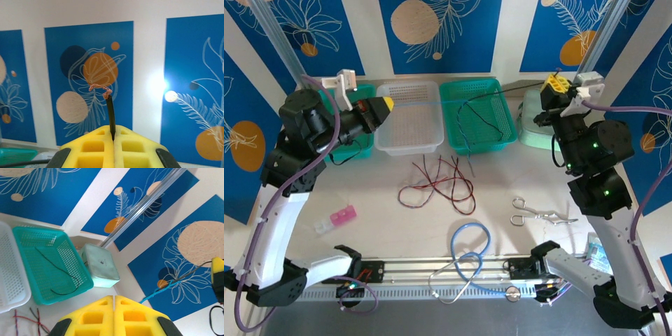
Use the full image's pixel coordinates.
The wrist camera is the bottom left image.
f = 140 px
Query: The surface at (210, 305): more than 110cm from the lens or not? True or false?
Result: False
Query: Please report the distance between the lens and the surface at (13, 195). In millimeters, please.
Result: Close to 491mm.
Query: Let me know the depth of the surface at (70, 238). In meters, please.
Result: It's roughly 0.836m from the lens.
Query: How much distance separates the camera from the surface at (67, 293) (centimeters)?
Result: That's 63.7cm.
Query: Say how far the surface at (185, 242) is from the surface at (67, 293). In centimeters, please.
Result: Looks like 65.2cm.
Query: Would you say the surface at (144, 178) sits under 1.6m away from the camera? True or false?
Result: True
